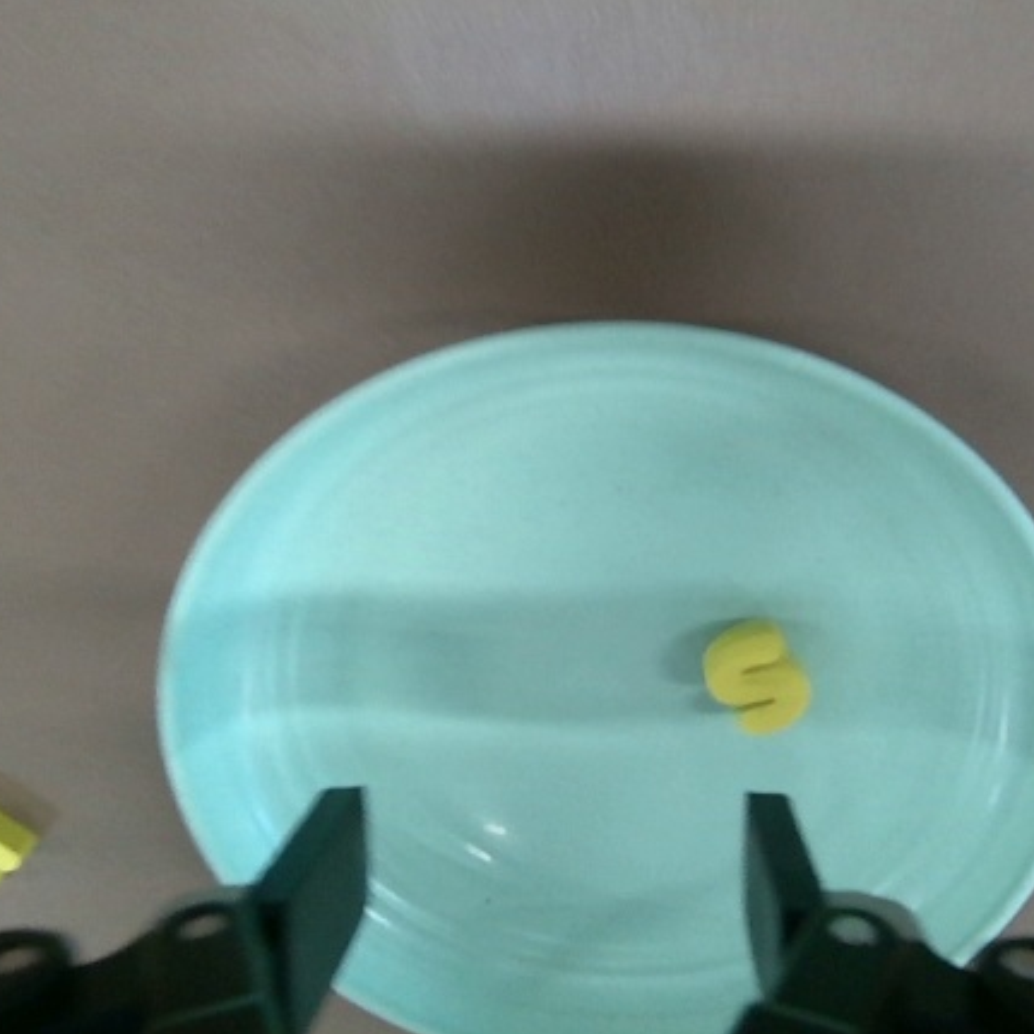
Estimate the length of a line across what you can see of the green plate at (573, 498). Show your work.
True size ≈ 19.3 cm
Edge pixels: (208, 861), (1029, 518)
Size in the image = √((1029 − 208)² + (861 − 518)²) = 890 px
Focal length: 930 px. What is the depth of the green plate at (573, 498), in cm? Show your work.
Distance = focal length × true size / size in the image = 930 × 19.3 / 890 = 20.2 cm
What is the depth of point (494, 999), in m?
0.241
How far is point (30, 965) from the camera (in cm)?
10.4
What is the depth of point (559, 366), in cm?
17.4
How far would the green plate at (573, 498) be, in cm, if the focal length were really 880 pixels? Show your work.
Distance = focal length × true size / size in the image = 880 × 19.3 / 890 = 19.1 cm
